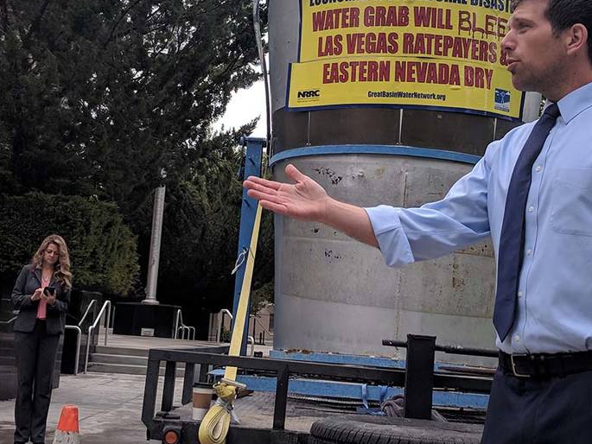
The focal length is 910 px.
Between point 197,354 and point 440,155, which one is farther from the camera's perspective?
point 440,155

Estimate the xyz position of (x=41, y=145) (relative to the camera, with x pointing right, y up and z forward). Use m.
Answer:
(-2.74, 0.83, 9.83)

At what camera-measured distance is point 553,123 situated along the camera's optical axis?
8.02ft

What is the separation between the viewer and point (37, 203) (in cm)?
1013

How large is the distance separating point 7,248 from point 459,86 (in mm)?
5925

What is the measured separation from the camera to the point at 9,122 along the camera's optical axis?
9.65m

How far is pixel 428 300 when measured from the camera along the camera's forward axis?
6.22 m

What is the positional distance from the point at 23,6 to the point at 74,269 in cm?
303

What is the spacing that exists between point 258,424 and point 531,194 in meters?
2.86

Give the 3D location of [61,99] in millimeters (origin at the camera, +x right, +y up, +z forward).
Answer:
(-2514, 1314, 9772)

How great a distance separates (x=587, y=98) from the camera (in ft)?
7.79

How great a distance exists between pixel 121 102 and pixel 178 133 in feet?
4.00

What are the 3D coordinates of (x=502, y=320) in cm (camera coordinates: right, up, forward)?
(52, -25, 231)

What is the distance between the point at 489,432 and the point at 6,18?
8.86m

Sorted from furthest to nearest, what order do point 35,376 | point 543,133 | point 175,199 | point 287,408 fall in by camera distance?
1. point 175,199
2. point 35,376
3. point 287,408
4. point 543,133

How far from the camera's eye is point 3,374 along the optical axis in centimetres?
1090

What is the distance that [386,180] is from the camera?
630 centimetres

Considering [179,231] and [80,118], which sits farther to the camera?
[179,231]

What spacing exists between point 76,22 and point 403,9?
511cm

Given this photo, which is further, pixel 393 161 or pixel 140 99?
pixel 140 99

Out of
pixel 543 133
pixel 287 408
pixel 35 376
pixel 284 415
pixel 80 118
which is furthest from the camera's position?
pixel 80 118

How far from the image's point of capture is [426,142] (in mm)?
6274

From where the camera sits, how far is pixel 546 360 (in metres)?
2.17
